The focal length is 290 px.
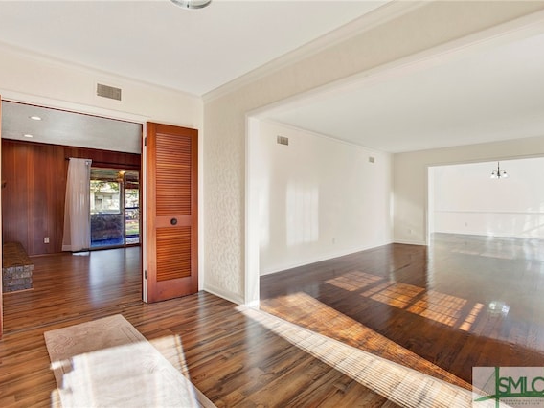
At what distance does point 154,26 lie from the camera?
238cm

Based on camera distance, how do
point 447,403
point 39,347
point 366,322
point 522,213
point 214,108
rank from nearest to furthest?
1. point 447,403
2. point 39,347
3. point 366,322
4. point 214,108
5. point 522,213

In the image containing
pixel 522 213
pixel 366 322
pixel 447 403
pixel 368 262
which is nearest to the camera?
pixel 447 403

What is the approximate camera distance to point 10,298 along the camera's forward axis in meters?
3.69

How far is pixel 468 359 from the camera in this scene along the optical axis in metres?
2.33

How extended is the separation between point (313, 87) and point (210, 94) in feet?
5.77

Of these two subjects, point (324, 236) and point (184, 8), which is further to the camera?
point (324, 236)

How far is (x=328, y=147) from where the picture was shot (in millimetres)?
6385

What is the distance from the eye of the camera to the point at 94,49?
8.96ft

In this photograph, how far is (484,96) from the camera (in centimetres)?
410

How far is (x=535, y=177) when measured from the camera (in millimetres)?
10002

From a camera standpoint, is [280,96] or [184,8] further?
[280,96]

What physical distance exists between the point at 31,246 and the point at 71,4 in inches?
256

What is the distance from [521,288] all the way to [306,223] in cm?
338

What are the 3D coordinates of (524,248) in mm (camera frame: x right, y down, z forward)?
(6733, 1189, 7822)

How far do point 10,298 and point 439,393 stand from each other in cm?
490

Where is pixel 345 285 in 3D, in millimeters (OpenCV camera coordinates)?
(1100, 1233, 4337)

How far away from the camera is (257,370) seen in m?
2.15

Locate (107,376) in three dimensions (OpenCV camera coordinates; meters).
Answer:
(-1.19, 1.25, 2.04)

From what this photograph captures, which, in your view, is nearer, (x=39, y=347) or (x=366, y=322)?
(x=39, y=347)

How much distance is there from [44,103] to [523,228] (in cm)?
1350

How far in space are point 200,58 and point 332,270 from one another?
4035 millimetres

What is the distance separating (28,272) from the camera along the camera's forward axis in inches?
160
